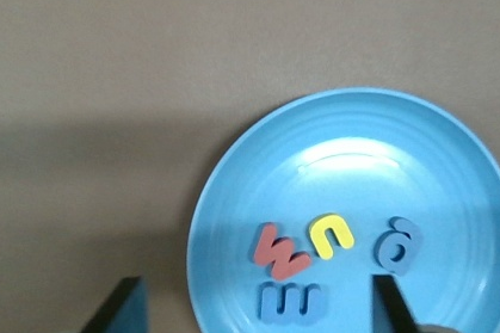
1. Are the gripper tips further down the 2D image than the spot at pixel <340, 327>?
No.
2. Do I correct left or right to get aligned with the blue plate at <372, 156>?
Right.
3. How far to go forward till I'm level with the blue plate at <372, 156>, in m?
0.126m.
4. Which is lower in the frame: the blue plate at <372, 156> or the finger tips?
The finger tips.
